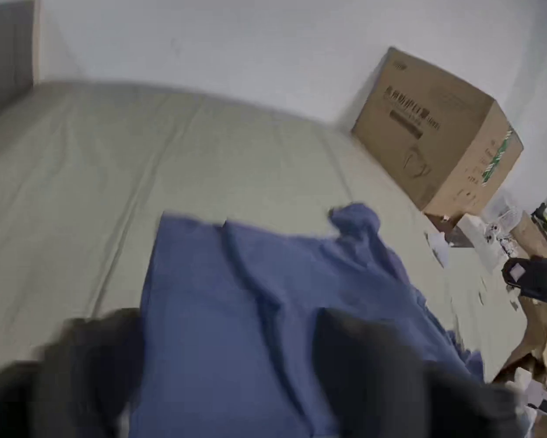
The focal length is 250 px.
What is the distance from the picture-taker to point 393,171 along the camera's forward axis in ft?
3.26

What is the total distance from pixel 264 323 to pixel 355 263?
8.89 inches

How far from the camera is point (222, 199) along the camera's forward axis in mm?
470

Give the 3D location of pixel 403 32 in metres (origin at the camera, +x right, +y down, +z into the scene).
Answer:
(0.678, -0.868, 0.887)

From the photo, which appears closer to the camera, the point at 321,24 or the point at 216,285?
the point at 216,285

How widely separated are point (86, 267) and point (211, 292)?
177mm

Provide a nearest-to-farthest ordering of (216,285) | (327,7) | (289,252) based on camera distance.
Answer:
(216,285), (289,252), (327,7)

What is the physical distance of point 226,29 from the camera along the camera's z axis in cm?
75.4

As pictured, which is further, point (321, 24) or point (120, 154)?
point (321, 24)

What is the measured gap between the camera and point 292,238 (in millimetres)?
464

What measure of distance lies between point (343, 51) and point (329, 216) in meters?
0.83

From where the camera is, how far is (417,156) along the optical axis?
2.873 feet

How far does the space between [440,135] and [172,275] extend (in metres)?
0.97

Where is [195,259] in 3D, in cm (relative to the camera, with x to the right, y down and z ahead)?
(-11.2, 6.1, 34.6)

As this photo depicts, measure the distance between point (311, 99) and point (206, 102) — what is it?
0.51m

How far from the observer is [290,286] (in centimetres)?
37.2

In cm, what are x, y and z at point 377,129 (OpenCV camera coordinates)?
(50.7, -41.0, 107.9)

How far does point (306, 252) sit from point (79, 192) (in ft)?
1.38

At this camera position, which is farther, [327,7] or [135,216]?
[327,7]

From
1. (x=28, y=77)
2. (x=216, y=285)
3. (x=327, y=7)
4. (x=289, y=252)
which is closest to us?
(x=216, y=285)

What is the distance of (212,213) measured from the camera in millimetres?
434

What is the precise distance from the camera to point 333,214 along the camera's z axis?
56.8cm

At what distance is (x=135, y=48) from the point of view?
2.285 feet
